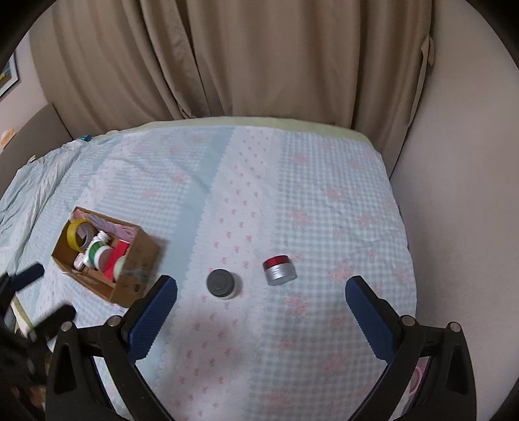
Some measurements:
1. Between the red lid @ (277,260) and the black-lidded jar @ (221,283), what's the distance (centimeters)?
10.5 cm
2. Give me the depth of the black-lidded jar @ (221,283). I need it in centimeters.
33.2 cm
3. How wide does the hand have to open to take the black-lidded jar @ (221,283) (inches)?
2.1 in
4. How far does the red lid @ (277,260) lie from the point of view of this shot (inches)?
13.7 in
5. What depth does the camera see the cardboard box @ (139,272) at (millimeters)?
351 mm
